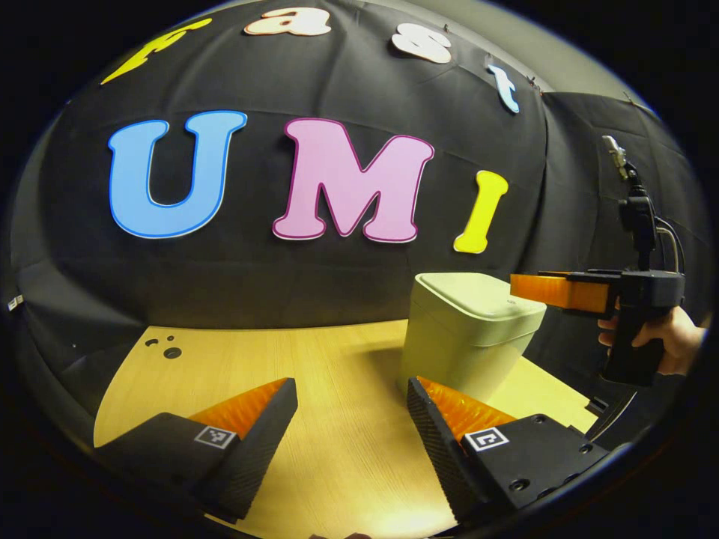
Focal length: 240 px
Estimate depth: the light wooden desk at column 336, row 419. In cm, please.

36.3 cm.

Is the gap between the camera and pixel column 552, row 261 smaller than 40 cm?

No.

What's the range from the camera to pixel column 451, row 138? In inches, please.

20.9 in.

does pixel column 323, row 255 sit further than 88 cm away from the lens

No.

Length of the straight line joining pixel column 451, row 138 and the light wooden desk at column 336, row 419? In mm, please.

803 mm.

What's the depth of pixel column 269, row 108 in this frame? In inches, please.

14.2 in.

